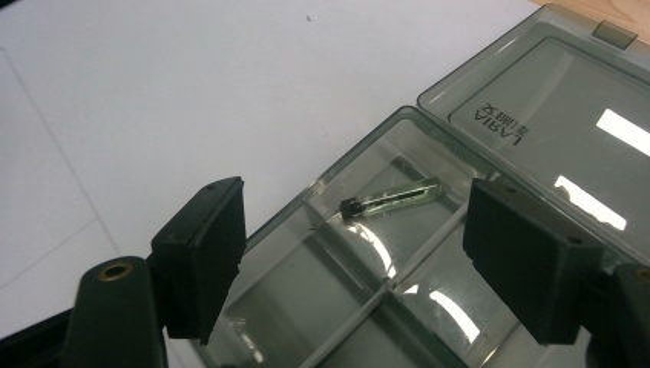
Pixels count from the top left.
<question>what is distance of the surface at (215, 167) to the camera
A rough figure will do.</question>
<answer>It's 19 cm away.</answer>
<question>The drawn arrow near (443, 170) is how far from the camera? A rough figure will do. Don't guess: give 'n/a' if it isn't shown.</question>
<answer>n/a</answer>
<question>Need depth of the box near (380, 155) from the camera. A rough figure will do. Don't guess: give 'n/a' if it isn't shown.</question>
<answer>The depth is 19 cm.</answer>
